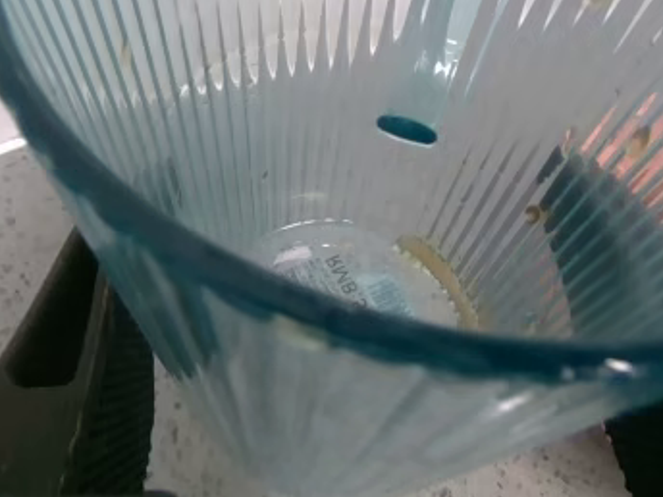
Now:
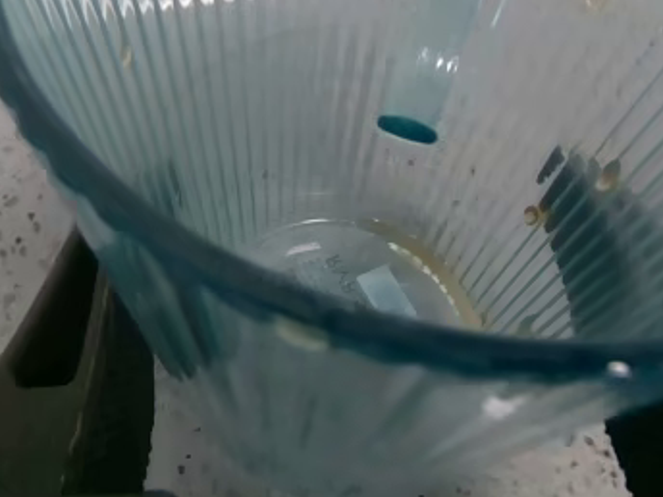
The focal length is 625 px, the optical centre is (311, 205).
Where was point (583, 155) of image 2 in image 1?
moved
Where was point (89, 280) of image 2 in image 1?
on the gripper
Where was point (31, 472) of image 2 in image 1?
on the gripper
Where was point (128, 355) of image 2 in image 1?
on the gripper
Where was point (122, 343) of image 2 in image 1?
on the gripper
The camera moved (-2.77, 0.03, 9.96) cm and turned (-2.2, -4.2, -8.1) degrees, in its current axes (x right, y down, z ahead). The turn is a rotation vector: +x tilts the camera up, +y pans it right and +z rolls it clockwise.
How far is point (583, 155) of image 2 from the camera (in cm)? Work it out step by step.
Match in image 1: it moved, so can't triangulate
Depth ≈ 10.2 cm
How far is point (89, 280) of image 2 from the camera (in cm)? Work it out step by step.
Match in image 1: it moves with the camera, so can't triangulate
Depth ≈ 8.3 cm
